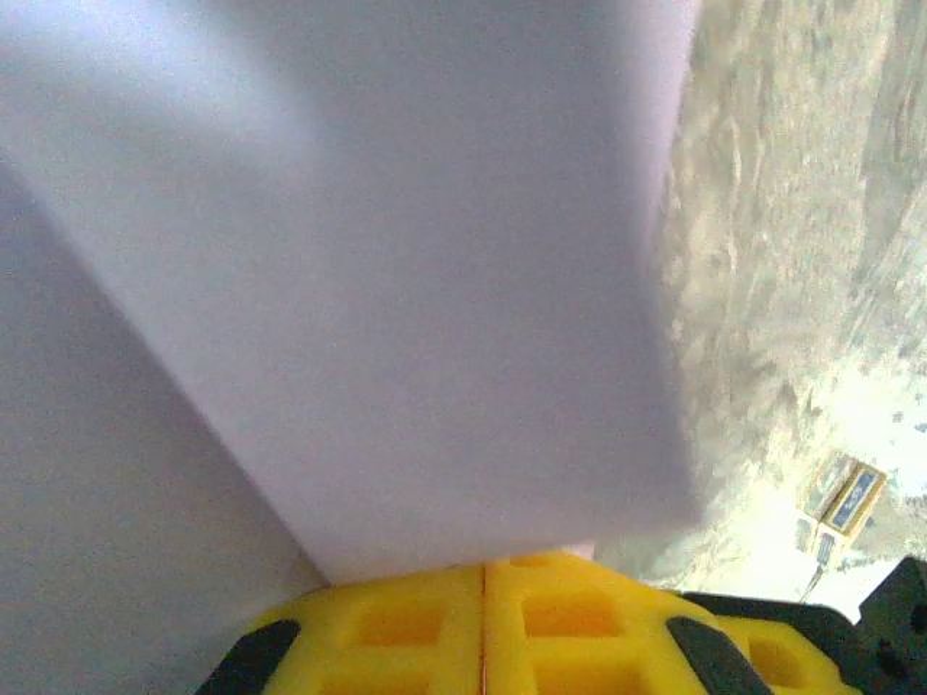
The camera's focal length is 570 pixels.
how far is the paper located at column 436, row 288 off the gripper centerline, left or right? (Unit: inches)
left 0.2 in

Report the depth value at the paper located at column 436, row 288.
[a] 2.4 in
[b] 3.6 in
a

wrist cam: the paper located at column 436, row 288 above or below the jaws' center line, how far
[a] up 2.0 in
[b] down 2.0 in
a

